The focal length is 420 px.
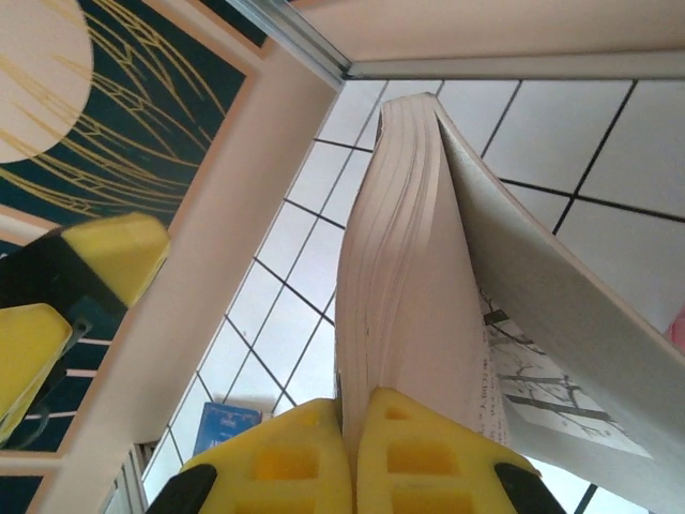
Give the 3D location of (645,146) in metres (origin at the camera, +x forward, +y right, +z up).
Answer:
(0.298, 0.217, 0.082)

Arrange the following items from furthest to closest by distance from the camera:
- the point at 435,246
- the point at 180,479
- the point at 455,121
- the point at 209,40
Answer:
the point at 209,40 → the point at 455,121 → the point at 435,246 → the point at 180,479

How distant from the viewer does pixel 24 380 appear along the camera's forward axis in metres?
0.146

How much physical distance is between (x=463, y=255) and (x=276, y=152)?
0.599m

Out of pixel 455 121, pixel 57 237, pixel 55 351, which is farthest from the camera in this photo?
pixel 455 121

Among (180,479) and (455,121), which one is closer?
(180,479)

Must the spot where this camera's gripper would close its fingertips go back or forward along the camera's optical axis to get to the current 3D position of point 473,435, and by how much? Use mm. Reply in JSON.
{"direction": "back", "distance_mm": 24}

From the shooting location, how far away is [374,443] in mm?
68

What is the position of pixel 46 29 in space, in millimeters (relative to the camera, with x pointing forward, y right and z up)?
(487, -344, 270)

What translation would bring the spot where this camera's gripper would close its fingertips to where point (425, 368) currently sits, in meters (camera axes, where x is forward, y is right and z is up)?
(0.017, 0.020, 0.006)

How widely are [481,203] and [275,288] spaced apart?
1.597ft

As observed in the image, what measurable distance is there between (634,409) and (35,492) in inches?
33.74

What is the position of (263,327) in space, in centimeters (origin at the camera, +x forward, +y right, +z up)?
(56.7, -10.5, -8.8)

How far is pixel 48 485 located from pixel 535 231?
2.823ft

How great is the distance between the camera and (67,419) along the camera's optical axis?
2.145 feet

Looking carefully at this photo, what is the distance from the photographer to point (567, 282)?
0.106 m

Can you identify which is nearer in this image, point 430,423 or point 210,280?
point 430,423

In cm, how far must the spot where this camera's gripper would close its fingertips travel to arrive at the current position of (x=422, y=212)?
4.8

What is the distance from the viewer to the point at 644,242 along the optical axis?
0.916ft

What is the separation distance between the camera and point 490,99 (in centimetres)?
41.6

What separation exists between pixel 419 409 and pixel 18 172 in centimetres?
62.0

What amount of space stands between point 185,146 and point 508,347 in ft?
1.897

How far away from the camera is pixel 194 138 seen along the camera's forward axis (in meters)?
0.612

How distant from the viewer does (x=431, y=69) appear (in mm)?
494

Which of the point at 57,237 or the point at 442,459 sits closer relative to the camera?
the point at 442,459

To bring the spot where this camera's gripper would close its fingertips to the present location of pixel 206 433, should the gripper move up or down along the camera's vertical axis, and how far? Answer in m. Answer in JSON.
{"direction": "down", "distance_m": 0.192}

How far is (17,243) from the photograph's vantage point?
1.778 ft
